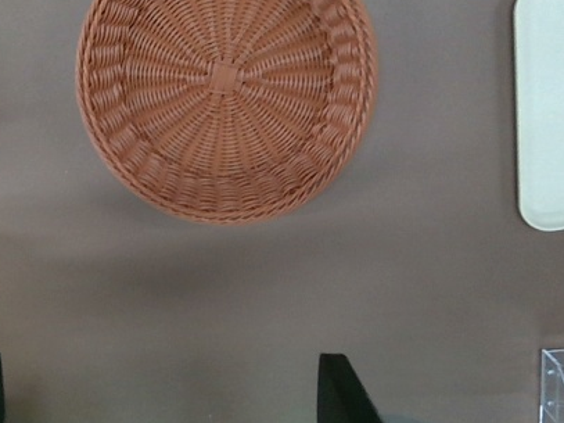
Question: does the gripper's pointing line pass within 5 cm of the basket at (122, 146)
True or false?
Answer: False

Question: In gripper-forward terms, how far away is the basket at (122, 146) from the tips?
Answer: About 41.5 cm

